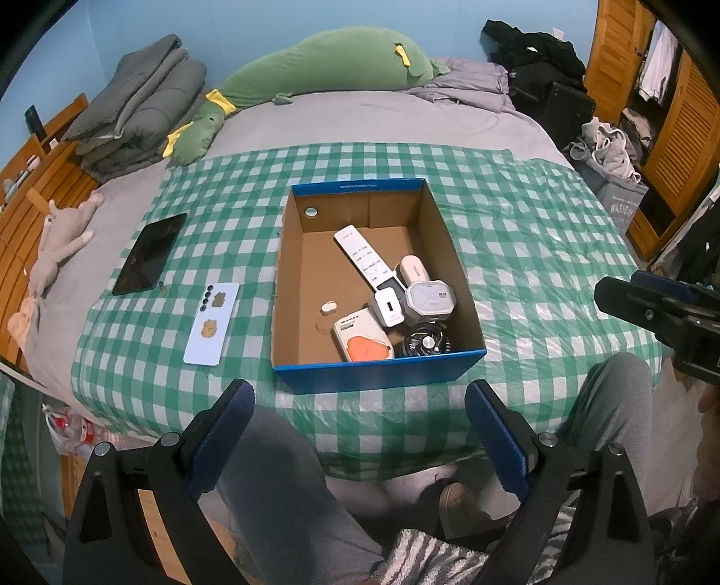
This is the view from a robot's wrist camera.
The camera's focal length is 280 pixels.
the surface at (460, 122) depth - 74.1 cm
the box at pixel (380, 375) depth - 30.3 cm
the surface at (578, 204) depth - 54.2 cm
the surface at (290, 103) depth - 86.2 cm
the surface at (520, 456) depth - 6.3 cm
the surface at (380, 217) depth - 49.0 cm
